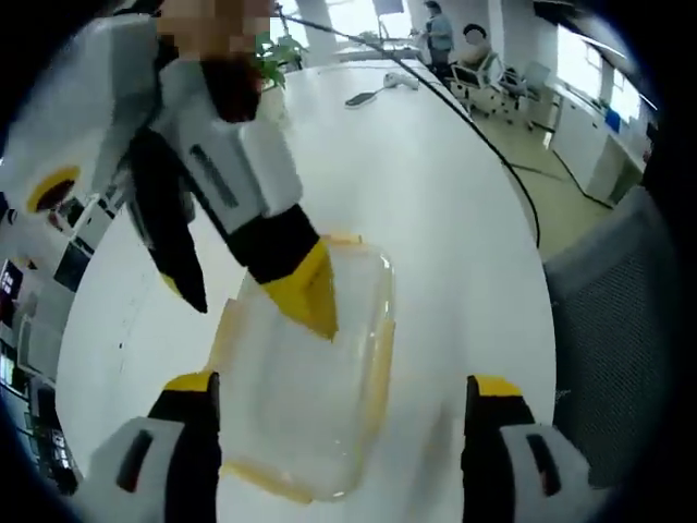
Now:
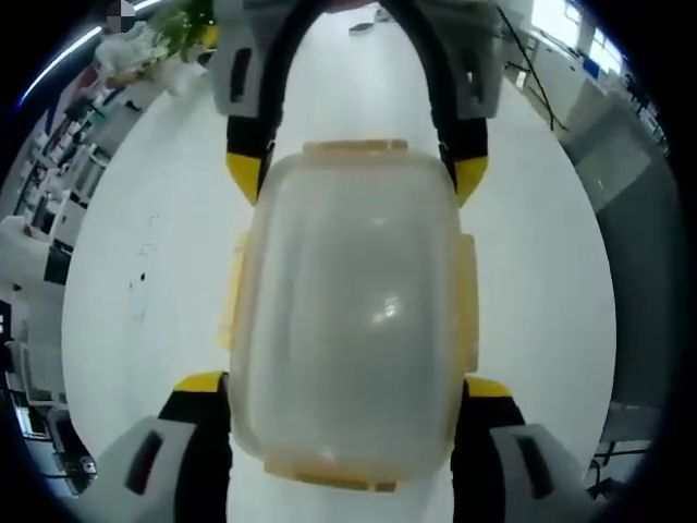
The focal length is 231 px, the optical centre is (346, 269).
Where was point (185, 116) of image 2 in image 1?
hidden
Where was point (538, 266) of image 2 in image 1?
[399, 463]
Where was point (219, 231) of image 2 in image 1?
[165, 343]
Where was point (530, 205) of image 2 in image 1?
[426, 395]
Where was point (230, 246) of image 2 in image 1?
[169, 360]
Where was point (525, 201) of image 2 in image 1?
[420, 390]
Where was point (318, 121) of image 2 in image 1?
hidden
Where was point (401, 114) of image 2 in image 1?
hidden
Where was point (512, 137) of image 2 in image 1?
[454, 286]
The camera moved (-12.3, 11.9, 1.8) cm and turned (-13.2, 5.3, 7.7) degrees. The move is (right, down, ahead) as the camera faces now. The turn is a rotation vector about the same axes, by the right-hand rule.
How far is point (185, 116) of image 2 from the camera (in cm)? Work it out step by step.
Same point in image 1: hidden, so can't triangulate
Depth by eye ≈ 33.4 cm
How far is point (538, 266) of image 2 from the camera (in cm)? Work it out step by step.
Same point in image 1: (399, 463)
Lens distortion: too large to triangulate
Depth by eye ≈ 15.2 cm
